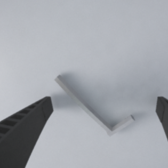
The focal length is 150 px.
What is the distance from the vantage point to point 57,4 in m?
0.111

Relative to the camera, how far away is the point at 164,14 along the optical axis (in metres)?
0.098

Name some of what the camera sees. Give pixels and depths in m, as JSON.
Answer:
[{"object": "hex key", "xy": [90, 110], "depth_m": 0.134}]

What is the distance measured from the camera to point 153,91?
12.4cm

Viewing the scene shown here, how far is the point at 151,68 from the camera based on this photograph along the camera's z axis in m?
0.117

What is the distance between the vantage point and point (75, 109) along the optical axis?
144 millimetres
